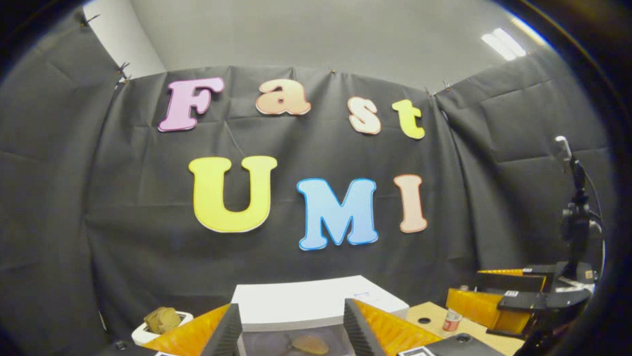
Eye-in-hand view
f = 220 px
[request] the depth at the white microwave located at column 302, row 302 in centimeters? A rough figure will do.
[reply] Close to 46 cm.
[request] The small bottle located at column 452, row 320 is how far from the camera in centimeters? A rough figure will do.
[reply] 48 cm.
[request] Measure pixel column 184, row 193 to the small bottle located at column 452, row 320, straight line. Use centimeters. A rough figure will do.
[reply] Roughly 112 cm in a straight line.
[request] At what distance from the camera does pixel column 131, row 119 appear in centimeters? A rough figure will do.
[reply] The depth is 73 cm.
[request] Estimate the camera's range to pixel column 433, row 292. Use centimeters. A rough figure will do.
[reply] It's about 89 cm away.
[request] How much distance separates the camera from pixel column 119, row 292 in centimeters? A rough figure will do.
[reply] Around 49 cm.
